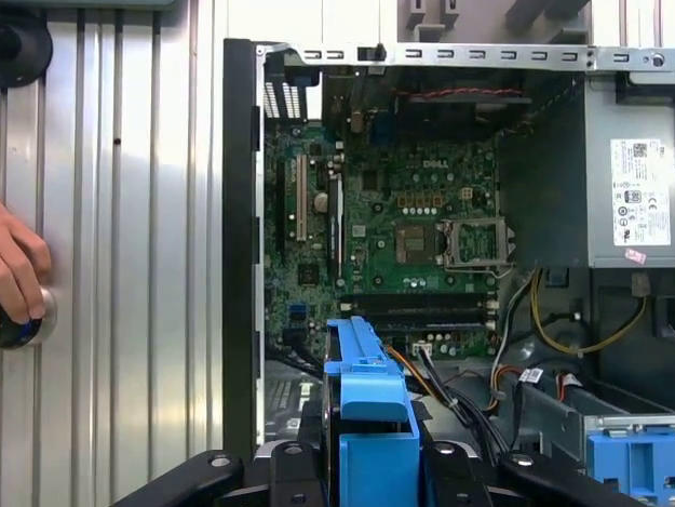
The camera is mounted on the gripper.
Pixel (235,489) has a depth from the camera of 11 centimeters.
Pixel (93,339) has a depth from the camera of 44 centimeters.
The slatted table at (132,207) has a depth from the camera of 45 centimeters.
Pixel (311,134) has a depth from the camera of 44 centimeters.
